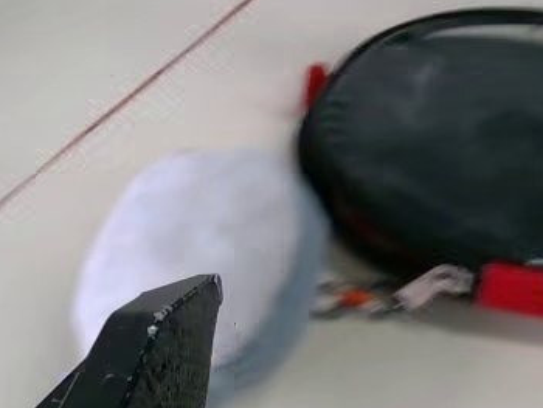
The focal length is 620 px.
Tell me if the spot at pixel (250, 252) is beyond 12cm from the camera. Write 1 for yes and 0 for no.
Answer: 1
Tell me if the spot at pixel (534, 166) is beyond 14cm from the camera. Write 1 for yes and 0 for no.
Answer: 1
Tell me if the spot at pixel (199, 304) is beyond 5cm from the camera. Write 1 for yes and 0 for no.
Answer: 1
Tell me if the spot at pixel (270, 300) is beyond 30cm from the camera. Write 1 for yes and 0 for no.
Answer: 0
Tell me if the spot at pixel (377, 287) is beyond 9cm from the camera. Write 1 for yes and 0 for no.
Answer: 1
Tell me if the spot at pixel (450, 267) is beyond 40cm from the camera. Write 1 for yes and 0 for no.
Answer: 0
